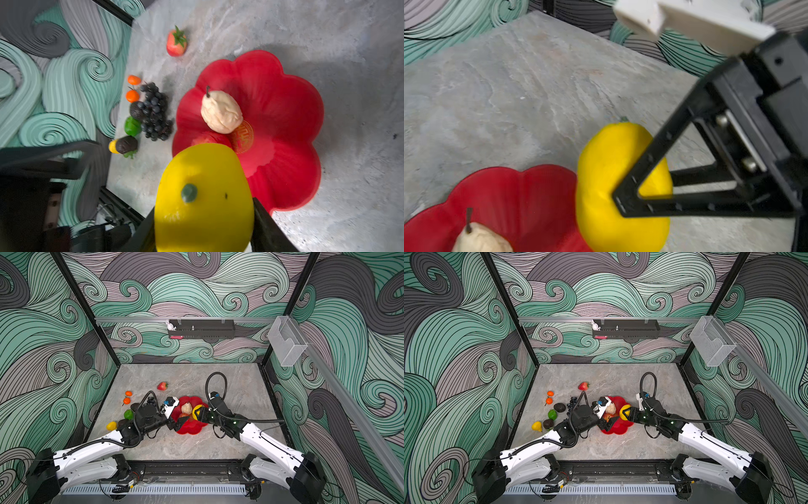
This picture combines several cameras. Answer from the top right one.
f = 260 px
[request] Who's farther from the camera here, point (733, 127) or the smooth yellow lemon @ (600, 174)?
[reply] smooth yellow lemon @ (600, 174)
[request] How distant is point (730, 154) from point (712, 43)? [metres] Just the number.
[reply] 0.063
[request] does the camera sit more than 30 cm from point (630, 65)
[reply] yep
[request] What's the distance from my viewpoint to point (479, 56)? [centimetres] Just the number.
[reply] 54.4
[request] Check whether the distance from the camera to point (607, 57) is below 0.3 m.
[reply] nope
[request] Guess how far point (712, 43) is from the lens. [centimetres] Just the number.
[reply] 15.5
